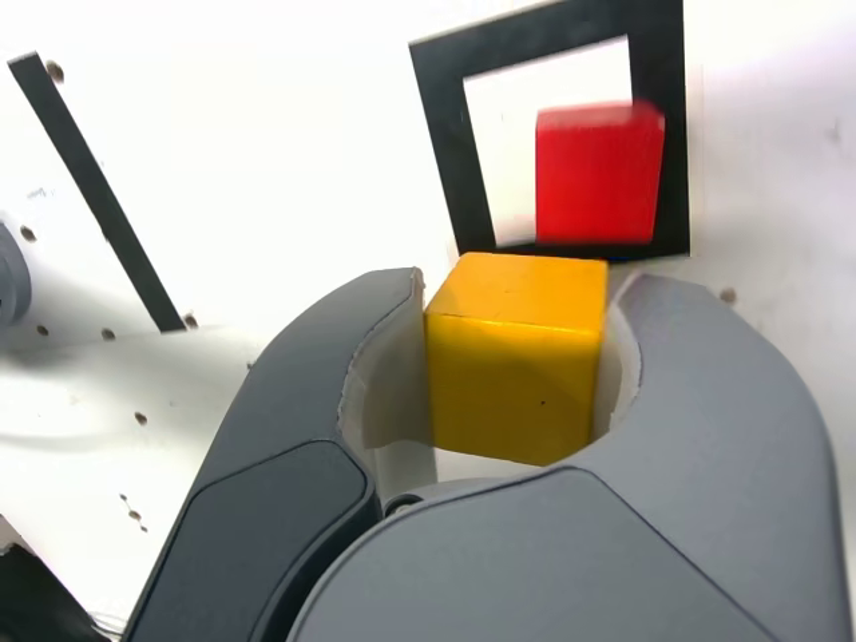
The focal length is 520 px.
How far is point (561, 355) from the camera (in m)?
0.11
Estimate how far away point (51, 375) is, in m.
0.35
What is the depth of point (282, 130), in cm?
23.0
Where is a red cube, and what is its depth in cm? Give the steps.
Position in the image: (598, 154)
Opposite edges: (600, 106), (600, 242)
Size in the image = 242 − 106 = 136 px
True size ≈ 4.9 cm
Distance from the camera = focal length × true size / size in the image = 520 × 4.9 / 136 = 18.7 cm
